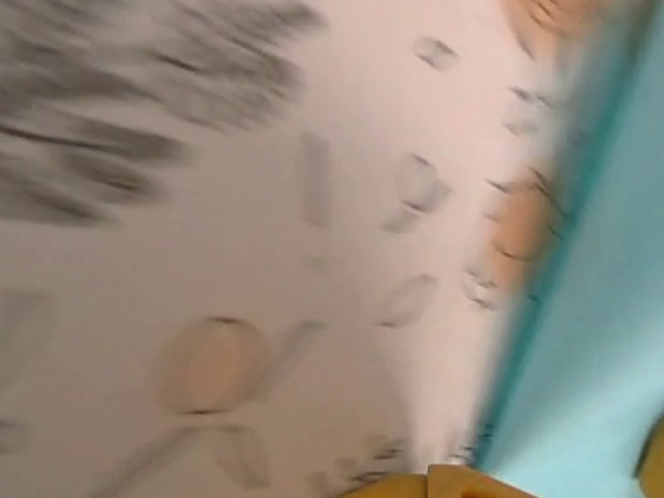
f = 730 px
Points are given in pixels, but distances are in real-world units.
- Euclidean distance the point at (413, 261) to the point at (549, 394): 41 mm.
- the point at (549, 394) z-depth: 107 mm.
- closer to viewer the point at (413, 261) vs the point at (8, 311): The point at (8, 311).
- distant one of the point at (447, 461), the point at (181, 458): The point at (447, 461).
